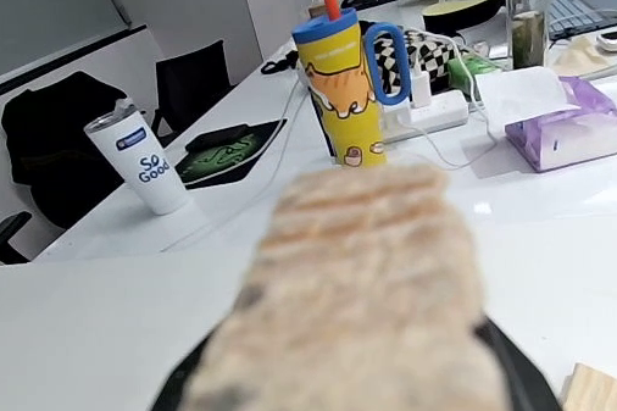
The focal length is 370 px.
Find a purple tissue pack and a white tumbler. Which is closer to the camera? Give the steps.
Purple tissue pack: pixel (562, 138), depth ≈ 42.0 cm
White tumbler: pixel (121, 134), depth ≈ 57.5 cm
Depths: 42.0 < 57.5
Closer: purple tissue pack
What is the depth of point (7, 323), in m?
0.54
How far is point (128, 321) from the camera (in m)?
0.46
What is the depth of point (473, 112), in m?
0.61
